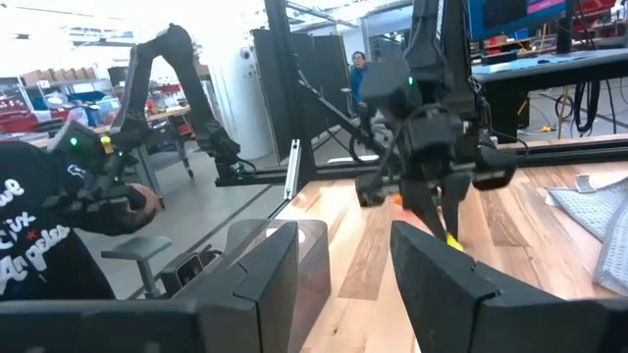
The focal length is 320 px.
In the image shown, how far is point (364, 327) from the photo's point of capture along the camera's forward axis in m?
0.317

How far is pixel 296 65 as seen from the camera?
0.708m

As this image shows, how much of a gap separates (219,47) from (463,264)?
15.461 feet

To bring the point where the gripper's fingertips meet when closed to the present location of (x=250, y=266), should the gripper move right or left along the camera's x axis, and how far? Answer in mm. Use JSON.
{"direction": "left", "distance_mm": 25}

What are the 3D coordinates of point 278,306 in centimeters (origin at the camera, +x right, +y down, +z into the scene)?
(-1.0, 3.4, 8.4)

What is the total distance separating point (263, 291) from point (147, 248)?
0.927m

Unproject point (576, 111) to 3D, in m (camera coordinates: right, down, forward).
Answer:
(1.062, -0.274, 1.283)

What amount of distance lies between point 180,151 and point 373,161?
4077mm

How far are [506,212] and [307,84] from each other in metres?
0.467

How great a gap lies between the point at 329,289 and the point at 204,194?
11.661 ft

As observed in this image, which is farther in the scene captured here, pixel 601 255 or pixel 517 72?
pixel 517 72

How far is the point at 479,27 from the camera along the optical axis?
44.04 inches

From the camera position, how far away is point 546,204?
0.471 m

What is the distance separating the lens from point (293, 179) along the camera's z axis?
2.341 feet

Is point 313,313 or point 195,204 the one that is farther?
point 195,204

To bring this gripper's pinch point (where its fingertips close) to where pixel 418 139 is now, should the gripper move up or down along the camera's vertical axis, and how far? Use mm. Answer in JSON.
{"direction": "up", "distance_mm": 61}

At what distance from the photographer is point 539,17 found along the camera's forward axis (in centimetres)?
85.8

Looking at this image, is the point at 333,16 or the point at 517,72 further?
the point at 333,16

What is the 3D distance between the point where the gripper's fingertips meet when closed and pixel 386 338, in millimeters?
238

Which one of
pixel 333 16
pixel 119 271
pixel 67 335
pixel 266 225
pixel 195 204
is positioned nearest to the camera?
pixel 67 335

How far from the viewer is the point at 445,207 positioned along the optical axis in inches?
13.79

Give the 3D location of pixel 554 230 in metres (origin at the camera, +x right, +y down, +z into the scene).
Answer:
(0.308, 0.067, 0.406)

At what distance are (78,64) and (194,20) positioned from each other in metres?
1.640

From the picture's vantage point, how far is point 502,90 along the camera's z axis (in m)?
0.959

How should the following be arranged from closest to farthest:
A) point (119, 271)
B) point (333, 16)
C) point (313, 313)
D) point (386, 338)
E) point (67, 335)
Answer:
point (67, 335) → point (386, 338) → point (313, 313) → point (119, 271) → point (333, 16)

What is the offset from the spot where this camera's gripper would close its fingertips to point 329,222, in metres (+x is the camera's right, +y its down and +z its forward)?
(0.014, 0.057, 0.445)

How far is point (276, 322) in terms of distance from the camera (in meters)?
0.085
